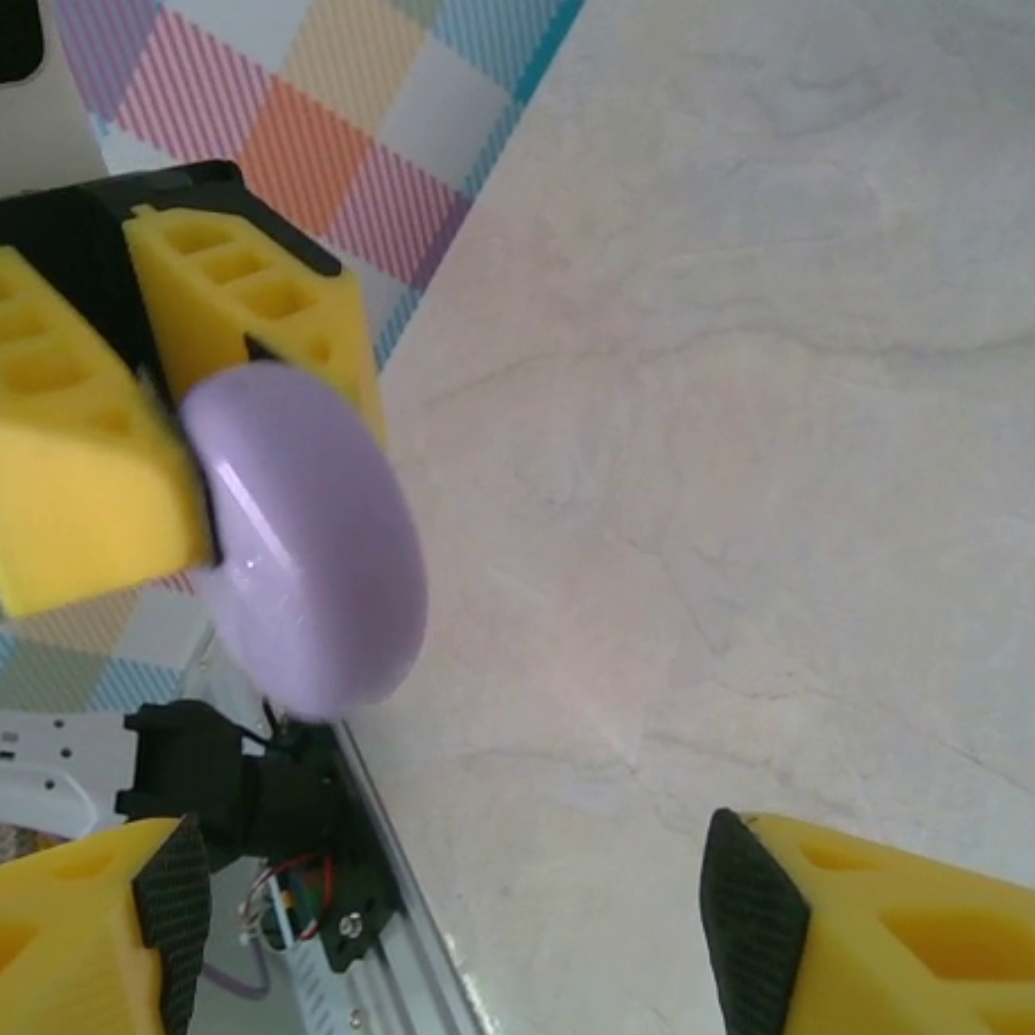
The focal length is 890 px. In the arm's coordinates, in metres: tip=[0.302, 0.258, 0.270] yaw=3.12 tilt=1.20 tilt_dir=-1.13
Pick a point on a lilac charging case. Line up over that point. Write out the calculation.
Lilac charging case: at (303, 536)
Going straight down, the gripper lands: right of the picture
Offset right in the picture ≈ -0.004 m
Offset up in the picture ≈ 0.034 m
Picture right, in the arm's axes = (cos(yaw), sin(yaw)) = (cos(3.12), sin(3.12)) = (-1.000, 0.022)
Picture up, in the arm's axes = (-sin(yaw), cos(yaw)) = (-0.022, -1.000)
Move = offset right × picture right + offset up × picture up = -0.004 × (-1.000, 0.022) + 0.034 × (-0.022, -1.000) = (0.003, -0.034) m
Target = tip + move = (0.302, 0.258) + (0.003, -0.034) = (0.305, 0.224) m
Length of the move = √(0.003² + (-0.034)²) = 0.034 m
Lined up already (within 0.02 m)? 0.034 ≥ 0.02, so no
